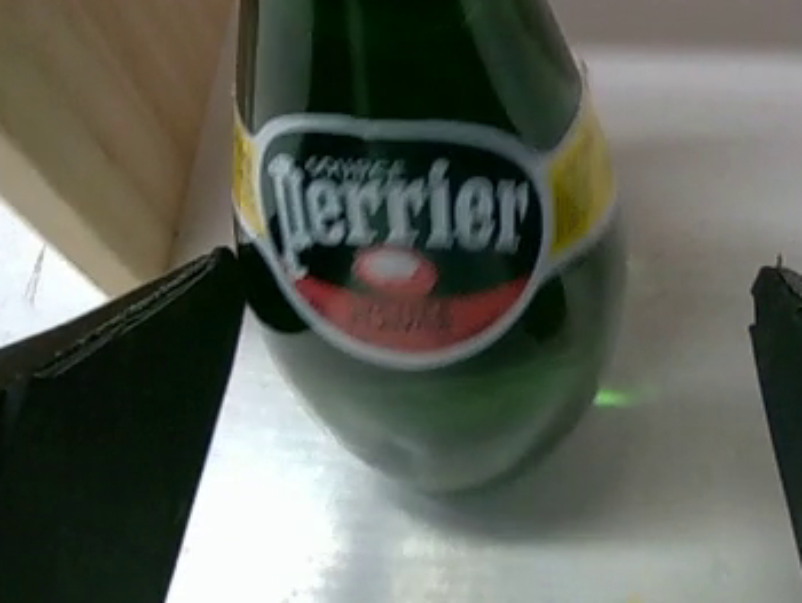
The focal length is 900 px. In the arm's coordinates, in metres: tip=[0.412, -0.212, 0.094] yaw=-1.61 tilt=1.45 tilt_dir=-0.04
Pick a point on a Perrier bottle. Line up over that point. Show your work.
Perrier bottle: pixel (434, 255)
Where the gripper would land: (494, 282)
Error right in the picture ~ -0.009 m
Error up in the picture ~ -0.011 m (measured parallel to the ground, though from here the point appears above the landing spot)
Picture right, in the arm's axes = (cos(yaw), sin(yaw)) = (cos(-1.61), sin(-1.61)) = (-0.039, -0.999)
Picture up, in the arm's axes = (-sin(yaw), cos(yaw)) = (0.999, -0.039)
Move = error right * picture right + error up * picture up = -0.009 * (-0.039, -0.999) + (-0.011) * (0.999, -0.039) = (-0.011, 0.009) m
New position = tip + move = (0.412, -0.212) + (-0.011, 0.009) = (0.401, -0.203) m
Length of the move = sqrt((-0.011)**2 + 0.009**2) = 0.014 m
Lined up already (within 0.02 m)? 0.014 < 0.02, so yes
